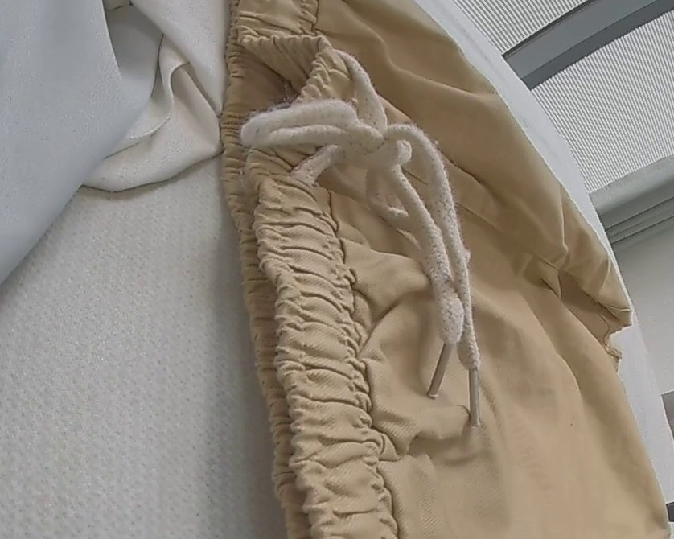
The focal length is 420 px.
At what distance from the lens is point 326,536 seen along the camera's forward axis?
65mm

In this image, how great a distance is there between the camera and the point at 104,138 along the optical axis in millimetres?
97

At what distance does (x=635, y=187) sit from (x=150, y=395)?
6.639 ft

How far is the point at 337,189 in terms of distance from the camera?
0.135 metres

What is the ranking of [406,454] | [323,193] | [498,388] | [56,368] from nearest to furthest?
[56,368]
[406,454]
[323,193]
[498,388]

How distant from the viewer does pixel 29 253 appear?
8.0cm

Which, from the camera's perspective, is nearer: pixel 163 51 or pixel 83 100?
pixel 83 100

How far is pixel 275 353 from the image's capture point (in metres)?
0.094

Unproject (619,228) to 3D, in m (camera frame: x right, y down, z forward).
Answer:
(1.288, -0.262, 1.745)

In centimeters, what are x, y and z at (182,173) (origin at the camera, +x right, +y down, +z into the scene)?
(-4.5, -3.0, 12.3)

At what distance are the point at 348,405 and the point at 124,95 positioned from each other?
9.7 cm

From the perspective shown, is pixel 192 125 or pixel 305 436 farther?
pixel 192 125

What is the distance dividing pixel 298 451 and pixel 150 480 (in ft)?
0.102

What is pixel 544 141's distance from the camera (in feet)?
2.724

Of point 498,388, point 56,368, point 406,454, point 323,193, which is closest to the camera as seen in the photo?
point 56,368

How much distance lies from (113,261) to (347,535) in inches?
3.18

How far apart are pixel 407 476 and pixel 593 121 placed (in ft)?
5.835

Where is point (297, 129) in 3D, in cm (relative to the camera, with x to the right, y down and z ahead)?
(-1.1, -3.8, 11.5)

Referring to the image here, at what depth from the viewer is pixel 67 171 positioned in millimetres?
86

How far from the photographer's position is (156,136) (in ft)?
0.373

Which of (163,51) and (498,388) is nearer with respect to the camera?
(163,51)

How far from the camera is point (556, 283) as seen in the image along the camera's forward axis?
243 mm

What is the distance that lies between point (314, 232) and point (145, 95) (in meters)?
0.060
